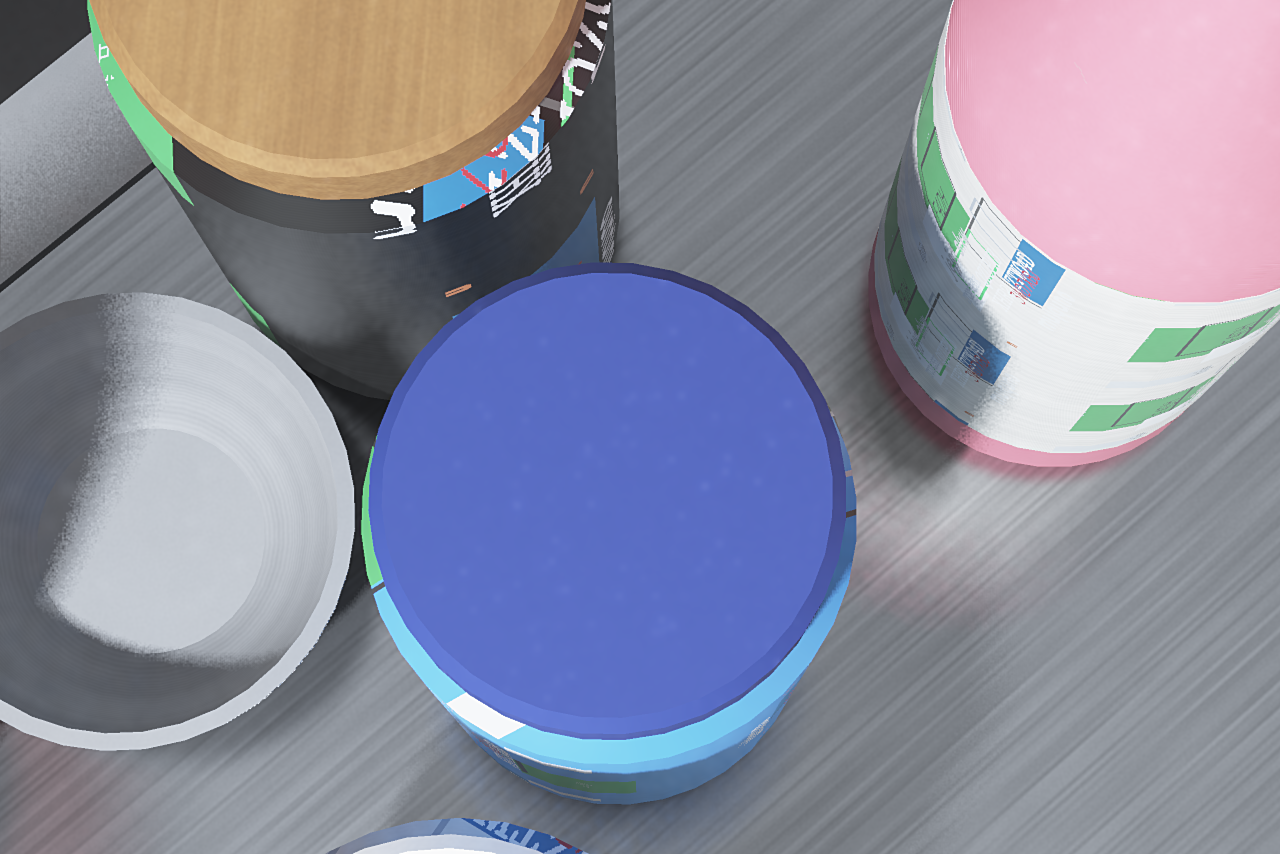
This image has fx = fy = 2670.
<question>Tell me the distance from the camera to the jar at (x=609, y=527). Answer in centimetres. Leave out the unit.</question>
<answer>35.7</answer>
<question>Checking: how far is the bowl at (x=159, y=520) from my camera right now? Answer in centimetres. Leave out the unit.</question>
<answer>49.5</answer>
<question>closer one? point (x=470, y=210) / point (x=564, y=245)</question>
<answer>point (x=470, y=210)</answer>
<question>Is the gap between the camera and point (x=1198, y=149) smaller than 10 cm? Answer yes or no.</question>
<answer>no</answer>
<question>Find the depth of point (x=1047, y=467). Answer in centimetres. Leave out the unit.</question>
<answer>50.1</answer>
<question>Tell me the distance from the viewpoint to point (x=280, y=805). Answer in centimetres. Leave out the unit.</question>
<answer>48.9</answer>
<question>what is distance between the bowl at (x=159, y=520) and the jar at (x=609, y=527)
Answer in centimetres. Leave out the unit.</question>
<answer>16.2</answer>
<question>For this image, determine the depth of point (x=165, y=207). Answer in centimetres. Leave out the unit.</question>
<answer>51.1</answer>
